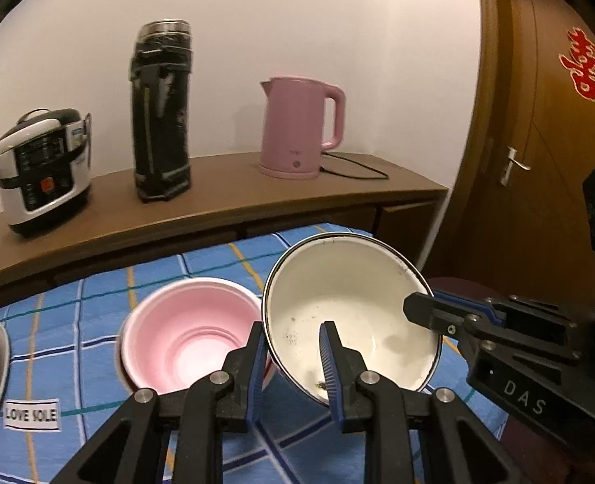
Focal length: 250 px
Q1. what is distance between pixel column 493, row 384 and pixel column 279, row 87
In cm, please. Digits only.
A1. 56.0

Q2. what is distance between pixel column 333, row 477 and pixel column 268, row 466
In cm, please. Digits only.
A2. 5.1

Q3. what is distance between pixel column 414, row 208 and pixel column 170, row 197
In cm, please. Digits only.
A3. 61.4

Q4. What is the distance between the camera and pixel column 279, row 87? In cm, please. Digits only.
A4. 46.2

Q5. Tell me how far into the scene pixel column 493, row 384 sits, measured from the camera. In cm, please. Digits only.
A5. 5.8

